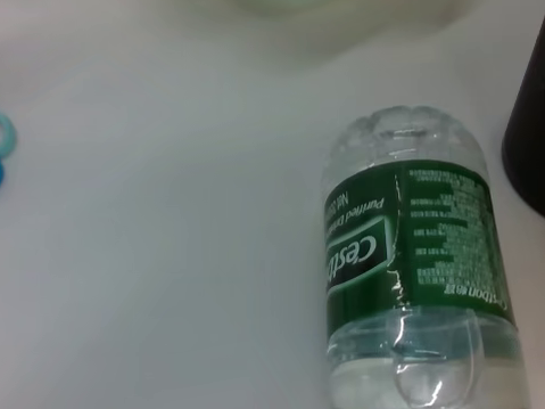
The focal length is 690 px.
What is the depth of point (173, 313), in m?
0.272
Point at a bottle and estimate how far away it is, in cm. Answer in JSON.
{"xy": [430, 387], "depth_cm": 20.1}
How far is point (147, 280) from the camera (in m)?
0.281
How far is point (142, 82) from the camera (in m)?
0.339
